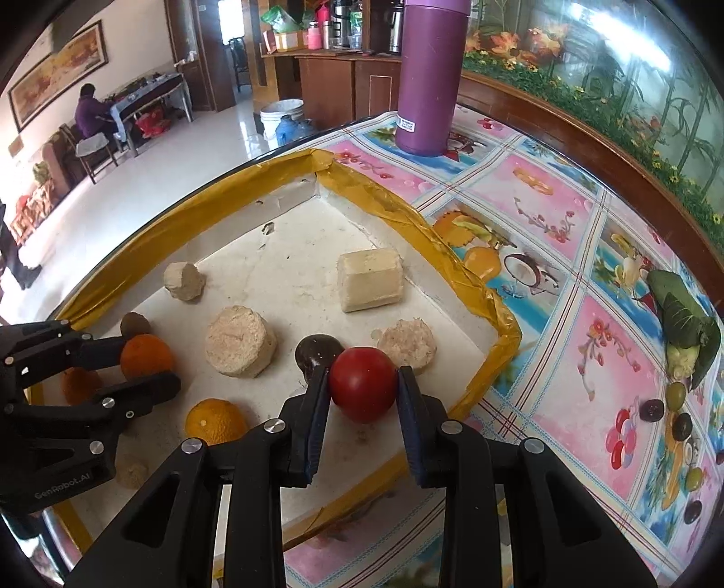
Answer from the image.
In this picture, how far from the camera is point (138, 410), in mm? Digits only.
97
Estimate the distance from the camera to point (325, 107). (Unit: mm) Digits only.
1199
What's the range from the camera to point (392, 92), in mm? Digits only.
1009
distance from camera to point (255, 201), in mm? Digits only.
180
